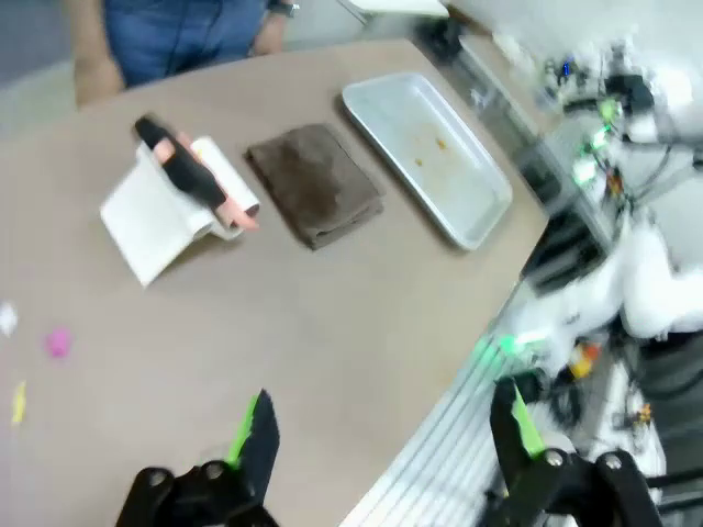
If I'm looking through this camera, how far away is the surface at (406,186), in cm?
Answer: I'd say 65.1 cm.
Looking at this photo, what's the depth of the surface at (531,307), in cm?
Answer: Roughly 87.1 cm.
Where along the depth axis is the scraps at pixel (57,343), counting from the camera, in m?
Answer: Roughly 0.305 m.
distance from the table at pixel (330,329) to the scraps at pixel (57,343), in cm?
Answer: That's roughly 30.9 cm.
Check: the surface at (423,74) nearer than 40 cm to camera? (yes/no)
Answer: no
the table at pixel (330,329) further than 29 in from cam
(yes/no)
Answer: no
